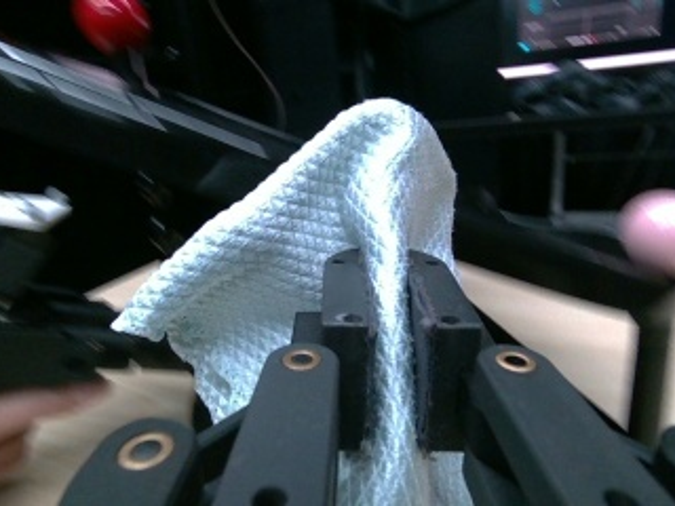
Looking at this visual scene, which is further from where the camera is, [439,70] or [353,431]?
[439,70]

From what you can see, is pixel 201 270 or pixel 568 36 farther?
pixel 568 36

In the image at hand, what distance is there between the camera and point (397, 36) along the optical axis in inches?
67.67

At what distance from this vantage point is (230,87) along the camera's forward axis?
142.8 cm

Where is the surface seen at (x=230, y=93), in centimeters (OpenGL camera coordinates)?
(-33.4, 49.9, -143.3)

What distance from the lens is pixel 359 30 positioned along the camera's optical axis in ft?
5.750

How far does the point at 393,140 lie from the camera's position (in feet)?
0.283

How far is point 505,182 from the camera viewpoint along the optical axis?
57.65 inches

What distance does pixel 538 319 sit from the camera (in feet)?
1.288

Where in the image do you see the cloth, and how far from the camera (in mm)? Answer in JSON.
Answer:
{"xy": [311, 254], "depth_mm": 87}

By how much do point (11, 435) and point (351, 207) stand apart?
0.246 metres

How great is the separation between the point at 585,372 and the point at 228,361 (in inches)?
11.97

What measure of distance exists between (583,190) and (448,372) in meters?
1.810

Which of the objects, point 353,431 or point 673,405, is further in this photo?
point 673,405

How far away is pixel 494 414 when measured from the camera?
0.198 feet

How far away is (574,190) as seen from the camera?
1638 mm

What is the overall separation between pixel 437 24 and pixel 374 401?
5.701 feet

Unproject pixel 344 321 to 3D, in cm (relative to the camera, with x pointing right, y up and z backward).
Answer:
(0.1, -1.0, -6.8)
